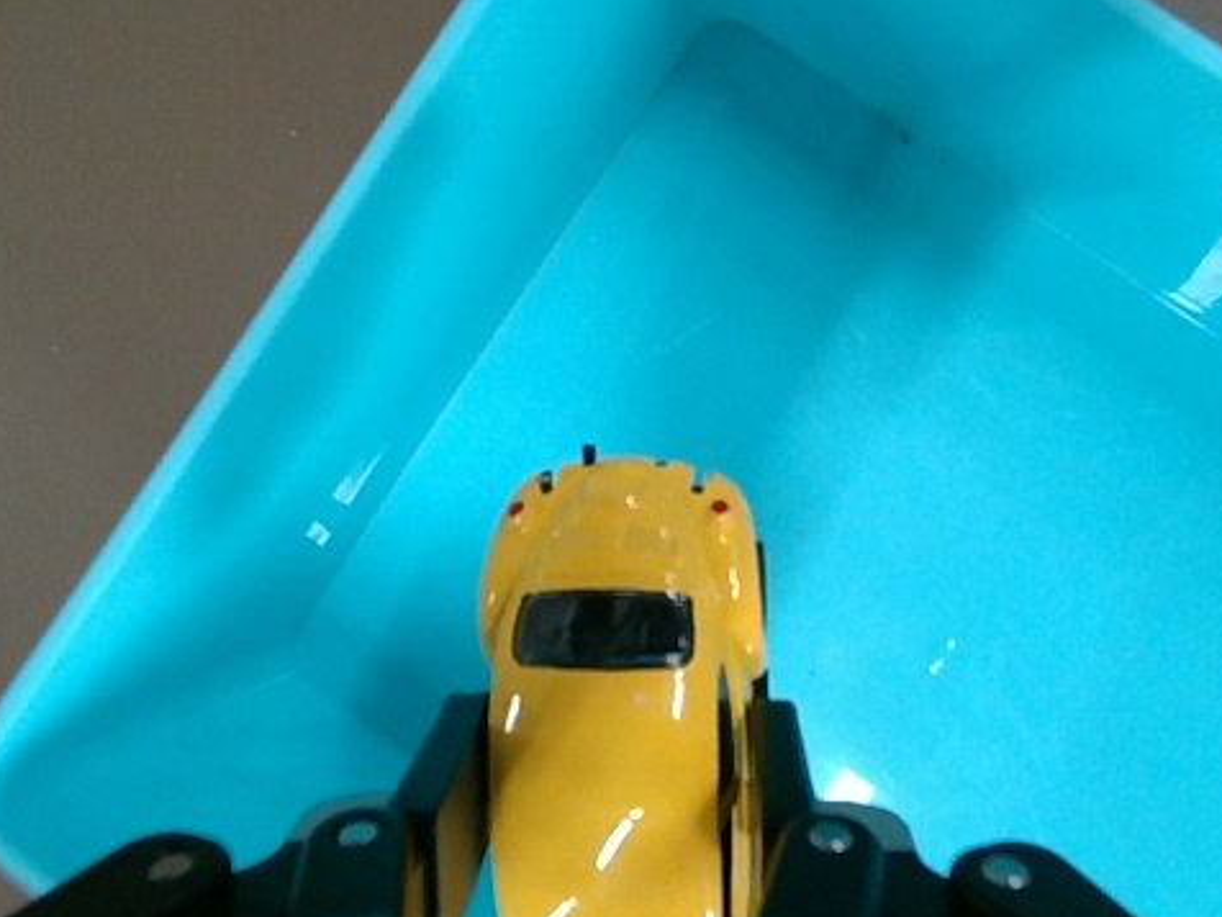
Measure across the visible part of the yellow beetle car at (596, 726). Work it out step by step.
Physical size ~ 3.8 cm
Opposite edges: (489, 726), (745, 726)
Size in pixels = 745 - 489 = 256 px
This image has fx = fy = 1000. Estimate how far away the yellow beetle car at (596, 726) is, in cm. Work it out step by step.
Depth = focal length * physical size / size in pixels = 1000 * 3.8 / 256 = 14.8 cm
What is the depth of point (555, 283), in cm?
27.5
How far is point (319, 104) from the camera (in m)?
0.280
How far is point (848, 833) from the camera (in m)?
0.115
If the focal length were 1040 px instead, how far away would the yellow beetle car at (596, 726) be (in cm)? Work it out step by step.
Depth = focal length * physical size / size in pixels = 1040 * 3.8 / 256 = 15.4 cm
